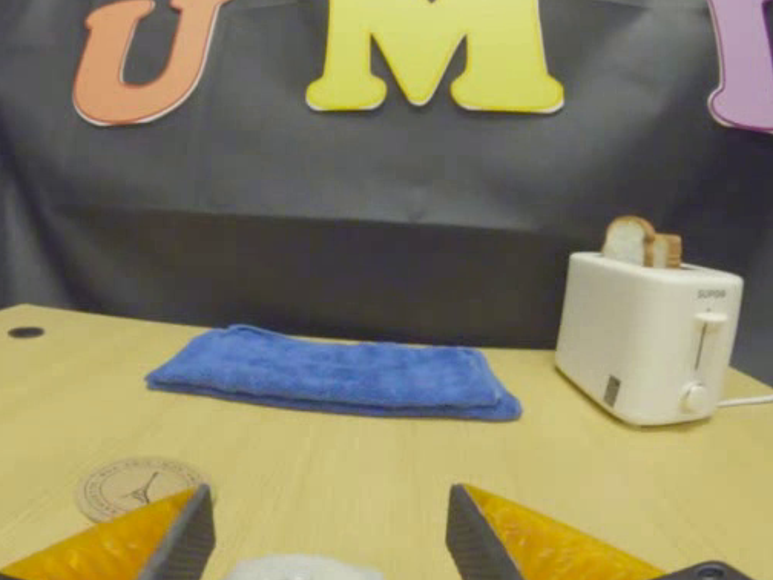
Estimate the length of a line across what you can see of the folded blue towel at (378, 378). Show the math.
Real span ≈ 33.3 cm
Edge pixels: (173, 357), (509, 392)
Span in the image = √((509 − 173)² + (392 − 357)²) = 338 px
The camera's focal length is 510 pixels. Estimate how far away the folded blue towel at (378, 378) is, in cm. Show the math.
Distance from the camera = focal length × real span ÷ span in the image = 510 × 33.3 ÷ 338 = 50.2 cm
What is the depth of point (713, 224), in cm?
50.9
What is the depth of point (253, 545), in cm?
24.8
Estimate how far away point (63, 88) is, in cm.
72.2
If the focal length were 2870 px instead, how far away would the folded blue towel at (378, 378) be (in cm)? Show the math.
Distance from the camera = focal length × real span ÷ span in the image = 2870 × 33.3 ÷ 338 = 282.8 cm
